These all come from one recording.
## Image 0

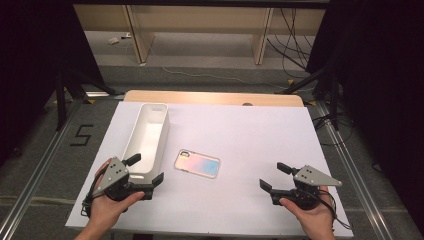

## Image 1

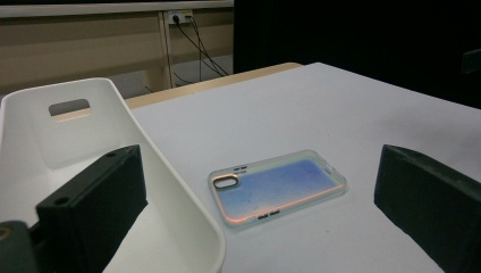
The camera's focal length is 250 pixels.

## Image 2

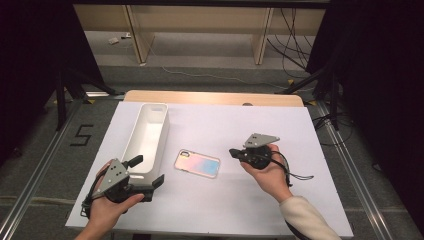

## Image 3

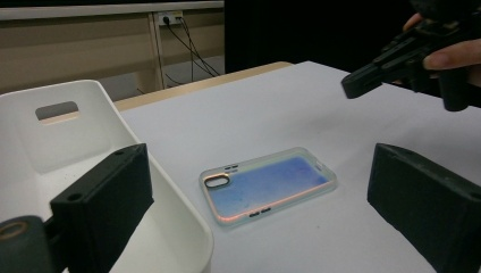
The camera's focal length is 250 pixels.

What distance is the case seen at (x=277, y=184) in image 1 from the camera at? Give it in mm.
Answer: 284 millimetres
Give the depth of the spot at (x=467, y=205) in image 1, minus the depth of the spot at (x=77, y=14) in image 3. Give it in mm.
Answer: -1174 millimetres
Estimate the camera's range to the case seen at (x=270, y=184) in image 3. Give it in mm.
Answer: 284 millimetres
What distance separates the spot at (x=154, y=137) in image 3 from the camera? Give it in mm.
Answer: 361 millimetres
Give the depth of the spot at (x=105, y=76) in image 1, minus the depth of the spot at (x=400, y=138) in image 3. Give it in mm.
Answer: 1112 millimetres
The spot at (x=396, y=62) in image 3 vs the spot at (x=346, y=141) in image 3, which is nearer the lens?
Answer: the spot at (x=396, y=62) in image 3
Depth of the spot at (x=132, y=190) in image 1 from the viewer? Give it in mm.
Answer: 81 millimetres
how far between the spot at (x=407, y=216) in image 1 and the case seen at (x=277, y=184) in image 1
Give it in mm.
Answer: 209 millimetres
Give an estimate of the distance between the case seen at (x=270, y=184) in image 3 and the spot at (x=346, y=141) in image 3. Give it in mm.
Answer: 153 millimetres
